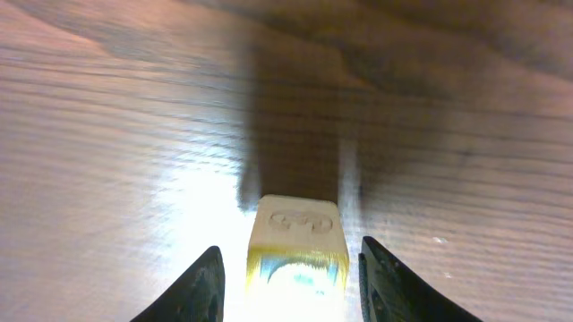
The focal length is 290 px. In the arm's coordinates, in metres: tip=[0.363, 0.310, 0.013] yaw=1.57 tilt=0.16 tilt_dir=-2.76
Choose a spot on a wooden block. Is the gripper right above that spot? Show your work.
Wooden block: at (297, 258)
Spot straight below the gripper: (283, 266)
Error right in the picture ≈ 0.005 m
Error up in the picture ≈ 0.009 m
Picture right, in the arm's axes = (cos(yaw), sin(yaw)) = (cos(1.57), sin(1.57)) = (0.001, 1.000)
Picture up, in the arm's axes = (-sin(yaw), cos(yaw)) = (-1.000, 0.001)
Move = error right * picture right + error up * picture up = 0.005 * (0.001, 1.000) + 0.009 * (-1.000, 0.001) = (-0.009, 0.005) m
Target = tip + move = (0.363, 0.310) + (-0.009, 0.005) = (0.354, 0.315) m
Distance to move = sqrt((-0.009)^2 + 0.005^2) = 0.010 m
Lined up (within 0.02 m)? 0.010 < 0.02, so yes
